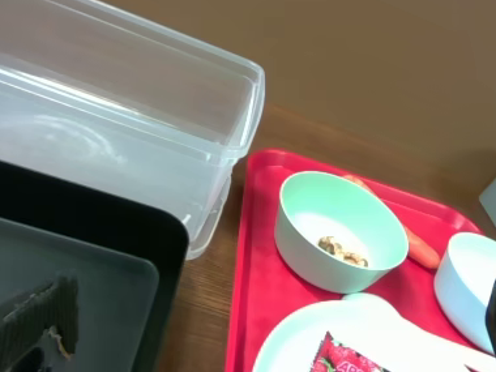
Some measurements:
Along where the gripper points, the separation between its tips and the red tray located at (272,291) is 173 mm.
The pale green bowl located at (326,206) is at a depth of 417 mm.
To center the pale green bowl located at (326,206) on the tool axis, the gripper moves 41 mm to the right and 163 mm down.
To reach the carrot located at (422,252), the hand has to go right.
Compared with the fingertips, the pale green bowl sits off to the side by 41 mm to the right.
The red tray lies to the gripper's left.
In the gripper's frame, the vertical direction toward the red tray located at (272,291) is down.
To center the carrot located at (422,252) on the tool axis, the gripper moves 136 mm to the right and 206 mm down.
